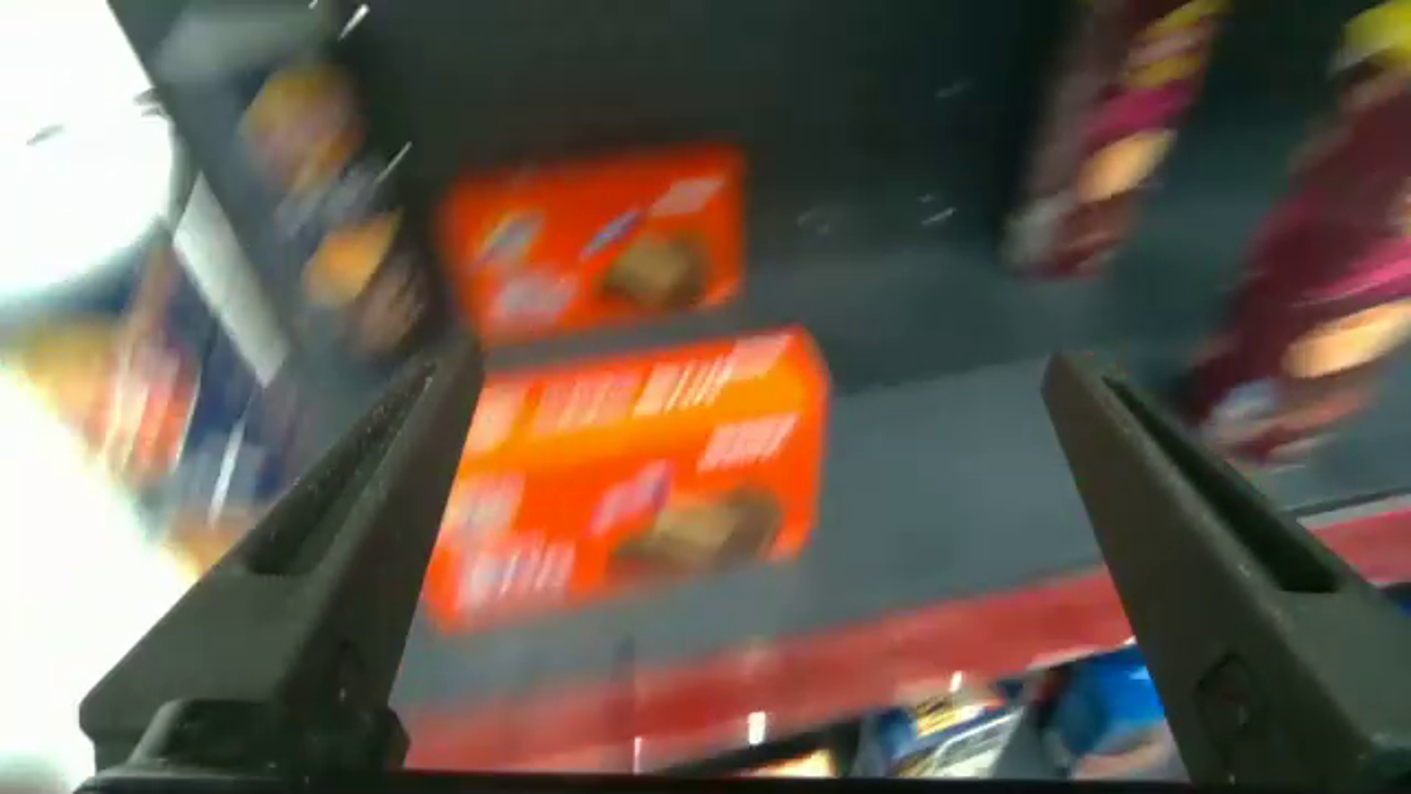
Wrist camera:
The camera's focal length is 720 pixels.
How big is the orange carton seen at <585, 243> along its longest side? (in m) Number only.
0.185
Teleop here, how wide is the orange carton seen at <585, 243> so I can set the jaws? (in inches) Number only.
4.0
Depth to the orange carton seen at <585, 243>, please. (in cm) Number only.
44.4
